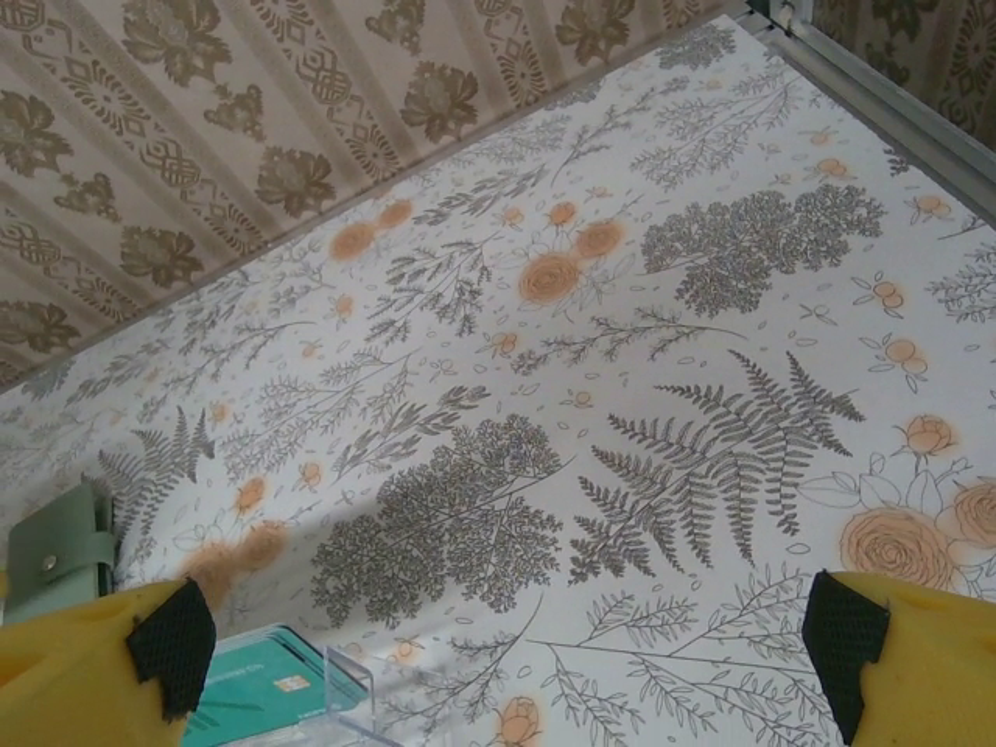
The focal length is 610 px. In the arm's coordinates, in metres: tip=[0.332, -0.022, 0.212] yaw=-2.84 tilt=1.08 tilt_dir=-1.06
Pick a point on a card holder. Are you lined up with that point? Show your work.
Card holder: at (64, 554)
Going straight down, the gripper lands at: (679, 715)
Offset right in the image ≈ -0.368 m
Offset up in the image ≈ 0.103 m
Image right, in the arm's axes = (cos(yaw), sin(yaw)) = (cos(-2.84), sin(-2.84)) = (-0.955, -0.297)
Image up, in the arm's axes = (-sin(yaw), cos(yaw)) = (0.297, -0.955)
Move = offset right × image right + offset up × image up = -0.368 × (-0.955, -0.297) + 0.103 × (0.297, -0.955) = (0.382, 0.011) m
New position = tip + move = (0.332, -0.022) + (0.382, 0.011) = (0.714, -0.011) m
Length of the move = √(0.382² + 0.011²) = 0.382 m
Lined up (within 0.02 m)? 0.382 ≥ 0.02, so no
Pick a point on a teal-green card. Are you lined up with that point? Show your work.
Teal-green card: at (257, 685)
Going straight down, the gripper lands at: (679, 715)
Offset right in the image ≈ -0.131 m
Offset up in the image ≈ 0.007 m
Image right, in the arm's axes = (cos(yaw), sin(yaw)) = (cos(-2.84), sin(-2.84)) = (-0.955, -0.297)
Image up, in the arm's axes = (-sin(yaw), cos(yaw)) = (0.297, -0.955)
Move = offset right × image right + offset up × image up = -0.131 × (-0.955, -0.297) + 0.007 × (0.297, -0.955) = (0.127, 0.032) m
New position = tip + move = (0.332, -0.022) + (0.127, 0.032) = (0.459, 0.010) m
Length of the move = √(0.127² + 0.032²) = 0.131 m
Lined up (within 0.02 m)? 0.131 ≥ 0.02, so no
